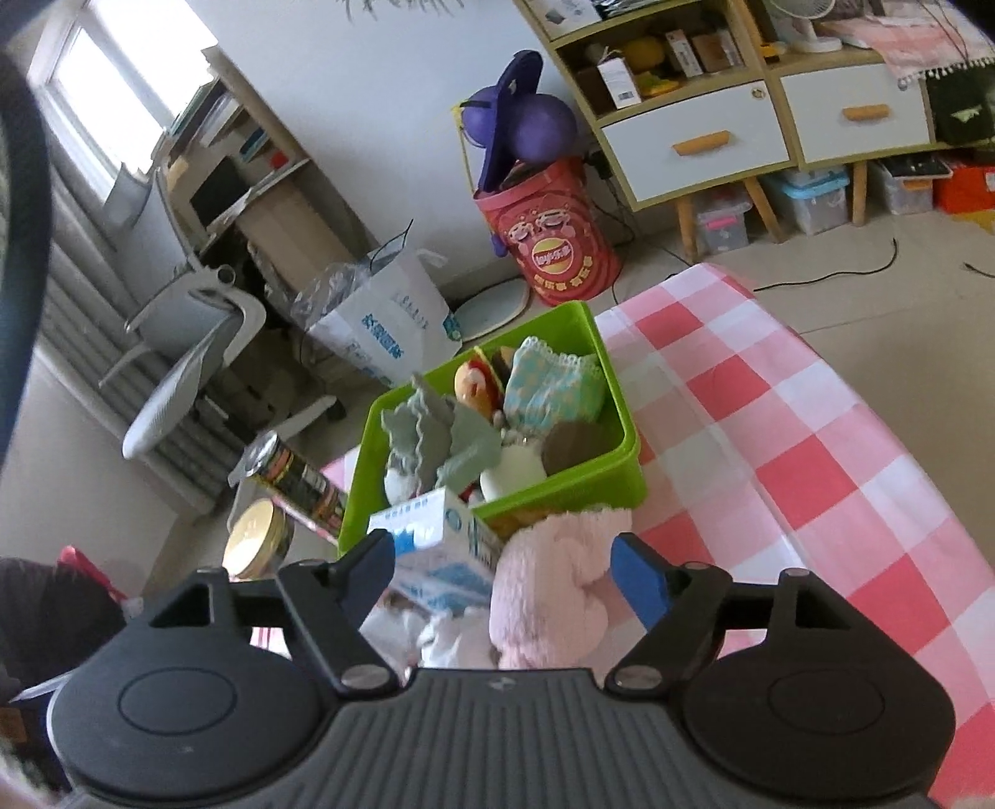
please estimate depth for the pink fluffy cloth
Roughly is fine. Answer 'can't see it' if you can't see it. 248 mm
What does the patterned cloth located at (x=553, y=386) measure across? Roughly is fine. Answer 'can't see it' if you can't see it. 79 mm
